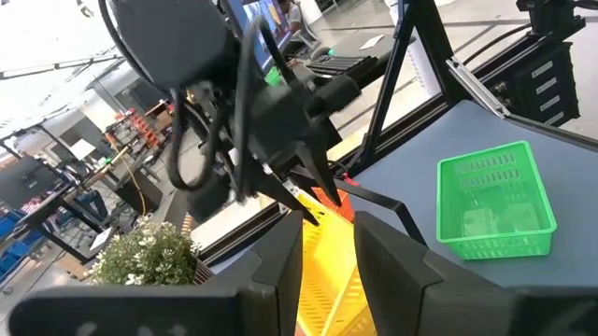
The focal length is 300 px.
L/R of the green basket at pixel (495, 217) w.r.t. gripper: right
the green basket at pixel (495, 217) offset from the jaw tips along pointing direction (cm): 25
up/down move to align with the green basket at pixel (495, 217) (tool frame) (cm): down 14
